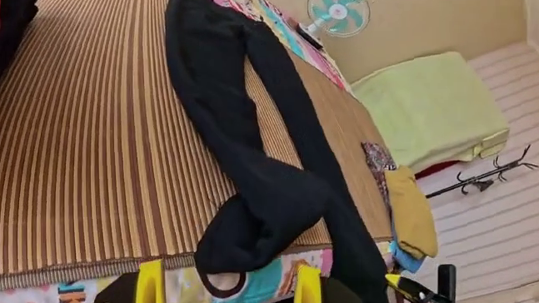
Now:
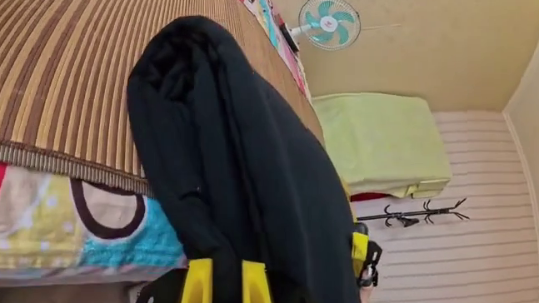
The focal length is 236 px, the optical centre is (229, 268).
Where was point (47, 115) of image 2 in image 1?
[167, 228]
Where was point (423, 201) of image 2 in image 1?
[492, 158]
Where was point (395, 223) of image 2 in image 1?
[471, 189]
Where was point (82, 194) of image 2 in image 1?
[205, 273]
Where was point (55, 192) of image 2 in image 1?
[188, 277]
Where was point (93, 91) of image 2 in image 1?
[188, 196]
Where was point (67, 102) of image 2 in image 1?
[175, 213]
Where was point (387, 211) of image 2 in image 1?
[460, 178]
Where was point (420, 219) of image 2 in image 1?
[494, 179]
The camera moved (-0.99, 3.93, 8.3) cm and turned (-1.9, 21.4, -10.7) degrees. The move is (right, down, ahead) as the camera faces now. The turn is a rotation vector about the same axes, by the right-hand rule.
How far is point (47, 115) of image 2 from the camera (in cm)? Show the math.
Same point in image 1: (167, 228)
Lens distortion: too large to triangulate
Depth ≈ 11.3 cm
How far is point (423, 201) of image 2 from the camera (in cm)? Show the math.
Same point in image 1: (492, 158)
Lens distortion: too large to triangulate
Depth ≈ 174.9 cm
